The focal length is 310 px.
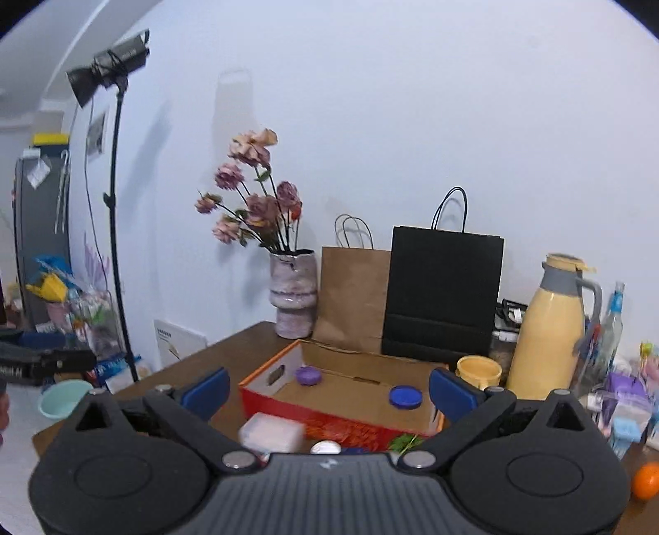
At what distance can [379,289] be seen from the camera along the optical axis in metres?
0.74

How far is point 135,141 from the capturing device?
1.27 m

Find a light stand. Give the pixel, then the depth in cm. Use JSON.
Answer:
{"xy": [113, 232], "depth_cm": 85.3}

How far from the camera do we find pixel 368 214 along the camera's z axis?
80.2cm

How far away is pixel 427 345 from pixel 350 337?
0.20 meters

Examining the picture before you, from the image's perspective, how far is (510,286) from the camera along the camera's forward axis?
2.166 ft

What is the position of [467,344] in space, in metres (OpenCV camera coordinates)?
(0.305, 0.165, 0.613)

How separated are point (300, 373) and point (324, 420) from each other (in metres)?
0.21

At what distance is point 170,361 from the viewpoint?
136.3 cm

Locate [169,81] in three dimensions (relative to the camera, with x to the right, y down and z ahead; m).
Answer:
(-0.740, -0.894, 1.107)

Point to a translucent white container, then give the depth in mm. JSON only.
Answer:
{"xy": [270, 435], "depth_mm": 396}

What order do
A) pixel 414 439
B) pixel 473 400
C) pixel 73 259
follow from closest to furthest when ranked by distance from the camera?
pixel 473 400 < pixel 414 439 < pixel 73 259

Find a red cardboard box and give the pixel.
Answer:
[264,396]

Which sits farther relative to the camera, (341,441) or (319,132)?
(319,132)

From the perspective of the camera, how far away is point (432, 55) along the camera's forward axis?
25.46 inches

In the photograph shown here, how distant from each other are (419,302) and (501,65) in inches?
26.03

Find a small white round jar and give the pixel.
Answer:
[326,447]

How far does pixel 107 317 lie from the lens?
153.6 centimetres

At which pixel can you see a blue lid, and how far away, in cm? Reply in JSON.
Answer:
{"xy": [405, 396], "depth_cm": 54.0}

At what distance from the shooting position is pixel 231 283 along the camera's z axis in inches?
42.22

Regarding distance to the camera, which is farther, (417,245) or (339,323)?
(339,323)

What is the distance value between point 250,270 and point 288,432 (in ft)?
2.27

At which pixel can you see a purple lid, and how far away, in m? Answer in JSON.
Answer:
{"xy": [308, 376], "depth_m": 0.605}
